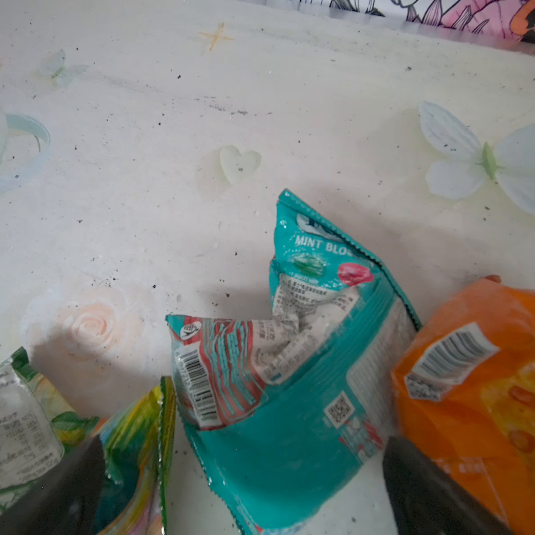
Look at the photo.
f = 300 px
- In a horizontally flipped copy of this photo, is the crumpled teal packet at (287,417) to the right or left of the orange packet at (519,393)?
- right
- If this photo were rotated 180 degrees, which side of the orange packet at (519,393) would the crumpled teal packet at (287,417) be on: left or right?
- right
